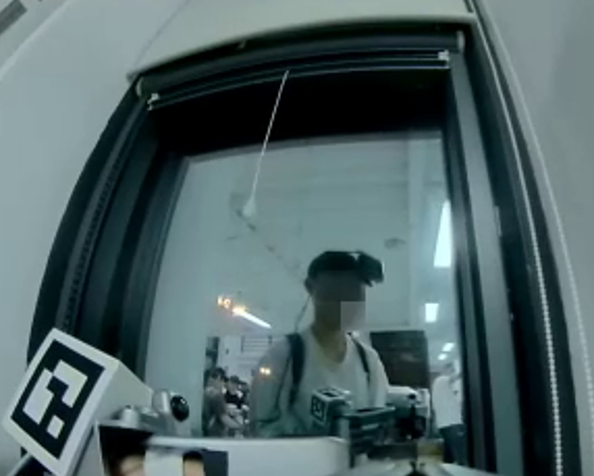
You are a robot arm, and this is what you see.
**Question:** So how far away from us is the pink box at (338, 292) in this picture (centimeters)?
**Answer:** Not in frame.

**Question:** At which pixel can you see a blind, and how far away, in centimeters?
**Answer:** (304, 63), 60.4 cm

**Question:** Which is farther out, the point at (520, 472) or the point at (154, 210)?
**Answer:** point at (154, 210)

